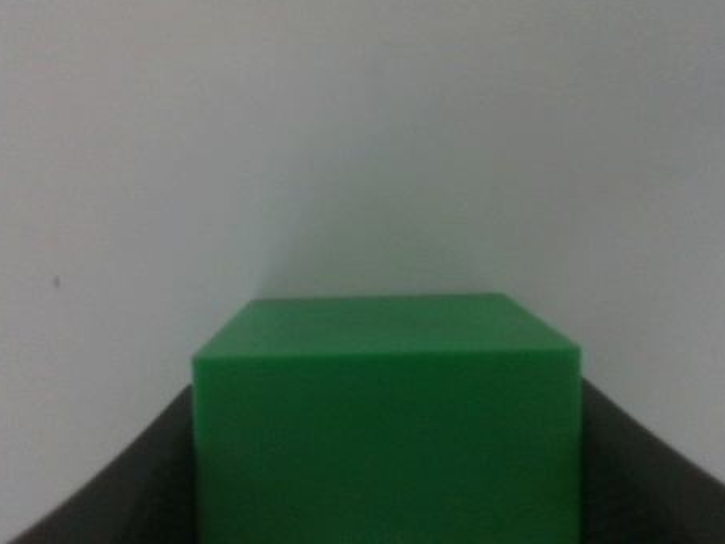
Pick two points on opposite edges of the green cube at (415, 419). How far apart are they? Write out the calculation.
True size ≈ 5.2 cm
Opposite edges: (194, 419), (580, 419)
Size in pixels = 580 - 194 = 386 px
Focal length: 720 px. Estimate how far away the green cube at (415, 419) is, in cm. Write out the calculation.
Distance = focal length × true size / size in pixels = 720 × 5.2 / 386 = 9.7 cm
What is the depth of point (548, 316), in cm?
15.2
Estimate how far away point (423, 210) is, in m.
0.151
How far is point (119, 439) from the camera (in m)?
0.150
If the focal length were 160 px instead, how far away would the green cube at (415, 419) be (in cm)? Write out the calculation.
Distance = focal length × true size / size in pixels = 160 × 5.2 / 386 = 2.2 cm
